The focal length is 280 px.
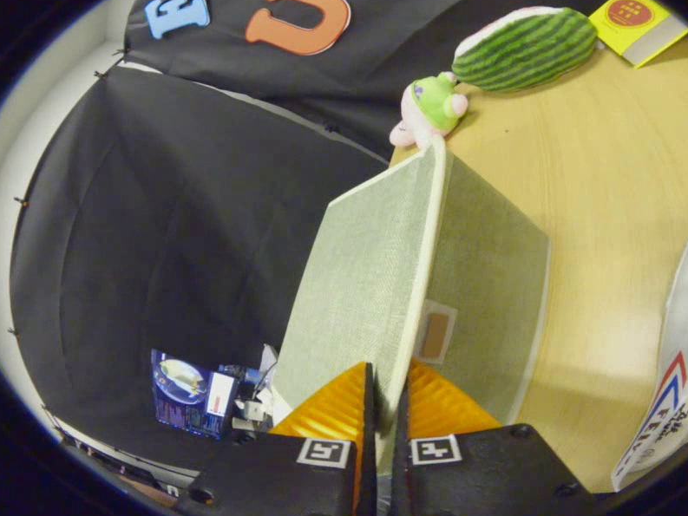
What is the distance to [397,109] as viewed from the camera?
75.3cm

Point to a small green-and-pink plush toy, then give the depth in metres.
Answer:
(434, 109), 0.436 metres

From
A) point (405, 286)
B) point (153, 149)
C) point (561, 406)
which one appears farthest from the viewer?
point (153, 149)

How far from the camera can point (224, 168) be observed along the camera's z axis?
0.872m

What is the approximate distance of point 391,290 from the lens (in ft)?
0.479

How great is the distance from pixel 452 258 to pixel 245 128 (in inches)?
38.40

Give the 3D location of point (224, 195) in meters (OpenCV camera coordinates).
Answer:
(-0.427, -0.244, 0.897)

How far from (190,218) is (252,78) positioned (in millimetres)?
592

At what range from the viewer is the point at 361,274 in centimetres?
18.3

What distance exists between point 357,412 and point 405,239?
0.341 feet

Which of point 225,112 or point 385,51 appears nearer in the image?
point 385,51

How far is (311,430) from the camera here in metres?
0.080

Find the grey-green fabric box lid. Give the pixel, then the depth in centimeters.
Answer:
(370, 278), 17.0 centimeters

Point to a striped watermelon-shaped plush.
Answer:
(527,48)

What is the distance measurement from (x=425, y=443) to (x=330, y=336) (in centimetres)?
13.1

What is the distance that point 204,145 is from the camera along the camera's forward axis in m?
0.824

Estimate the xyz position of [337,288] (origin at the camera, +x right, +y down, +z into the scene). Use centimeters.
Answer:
(-0.5, 2.6, 20.9)

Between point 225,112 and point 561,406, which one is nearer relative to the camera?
point 561,406

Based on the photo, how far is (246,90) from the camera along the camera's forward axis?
30.45 inches

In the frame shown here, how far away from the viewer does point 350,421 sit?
3.39 inches
